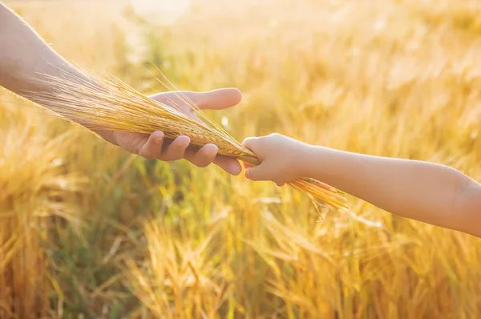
How long do you think the bundle of wheat is?
39.0 centimetres
What is the distance between the camera and the bundle of wheat?
92.5 centimetres
